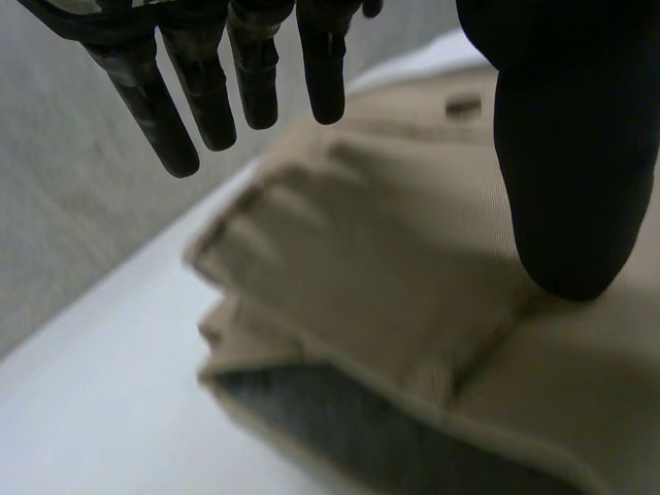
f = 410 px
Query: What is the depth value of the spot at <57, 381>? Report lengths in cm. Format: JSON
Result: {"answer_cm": 37.0}
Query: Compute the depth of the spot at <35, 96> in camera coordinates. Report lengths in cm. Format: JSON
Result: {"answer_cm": 52.8}
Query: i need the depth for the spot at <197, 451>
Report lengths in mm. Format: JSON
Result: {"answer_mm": 205}
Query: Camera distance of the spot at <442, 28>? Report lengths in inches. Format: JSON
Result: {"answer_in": 39.9}
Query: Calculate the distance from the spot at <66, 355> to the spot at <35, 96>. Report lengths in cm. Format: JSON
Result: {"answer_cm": 35.2}
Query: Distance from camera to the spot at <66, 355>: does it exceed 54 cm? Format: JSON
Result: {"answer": false}
